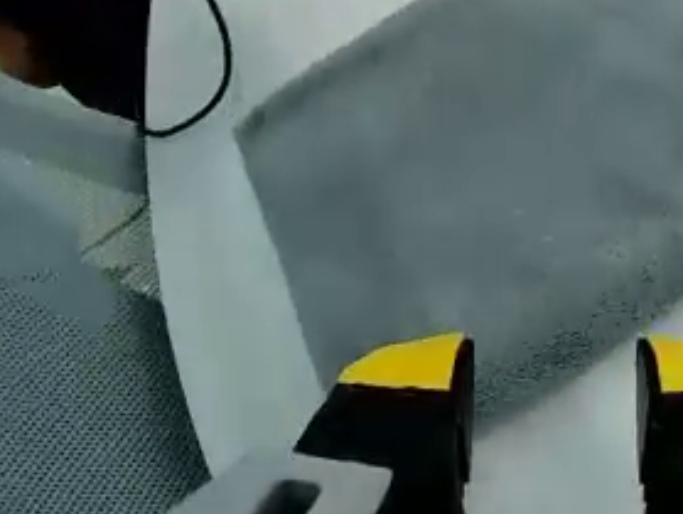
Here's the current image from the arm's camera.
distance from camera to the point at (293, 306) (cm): 24
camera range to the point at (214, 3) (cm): 34
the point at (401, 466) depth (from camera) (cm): 8
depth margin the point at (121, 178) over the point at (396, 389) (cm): 24
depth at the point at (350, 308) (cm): 22
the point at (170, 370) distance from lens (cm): 30
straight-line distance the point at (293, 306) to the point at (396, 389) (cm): 14
